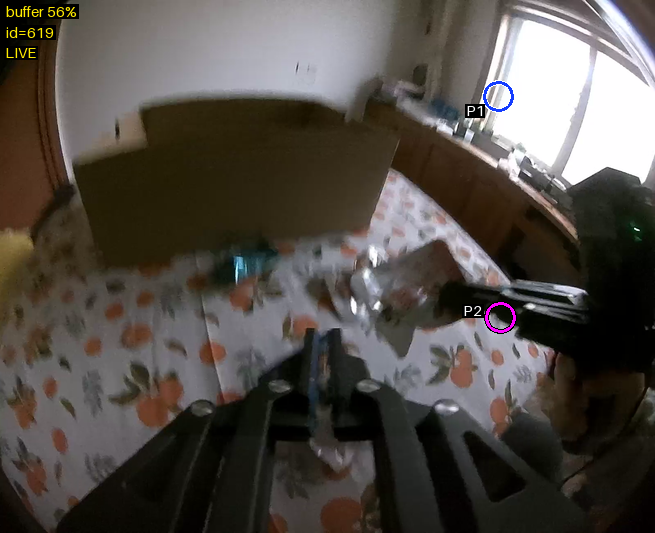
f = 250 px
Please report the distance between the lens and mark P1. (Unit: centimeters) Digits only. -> 120.6
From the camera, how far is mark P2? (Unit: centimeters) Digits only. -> 12.5
